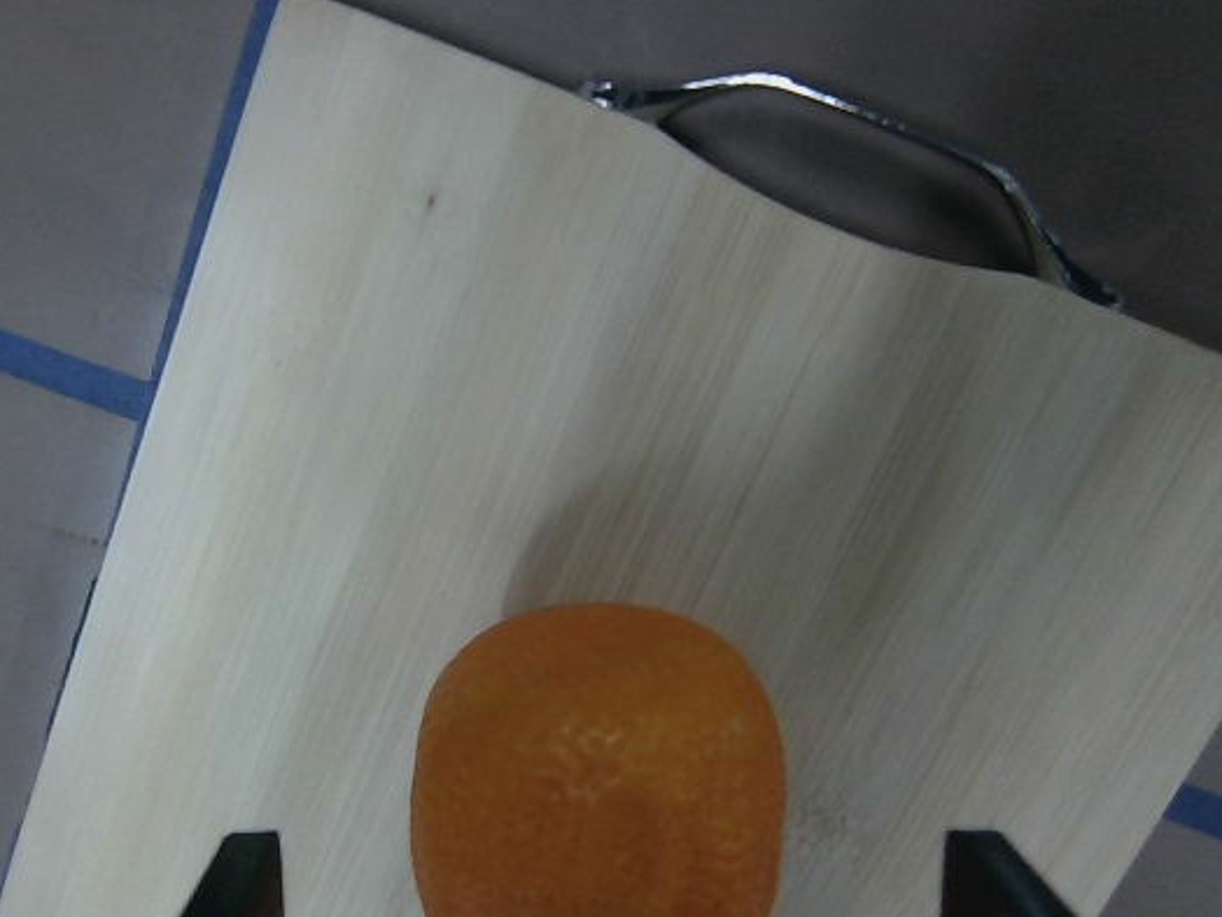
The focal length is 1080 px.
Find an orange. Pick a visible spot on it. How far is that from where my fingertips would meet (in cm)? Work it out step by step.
Where the fingertips would meet: at (603, 861), depth ≈ 16.0 cm
Orange: at (602, 806), depth ≈ 17.8 cm
Ahead = object depth - fingertip depth = 17.8 - 16.0 = 1.8 cm
Right of the fingertips ≈ 0.1 cm
Down from the fingertips ≈ -0.3 cm
Total distance = √(ahead² + right² + down²) = √(1.8² + 0.1² + (-0.3)²) = 1.8 cm
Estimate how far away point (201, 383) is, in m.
0.241
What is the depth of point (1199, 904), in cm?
25.3
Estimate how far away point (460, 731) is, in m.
0.191
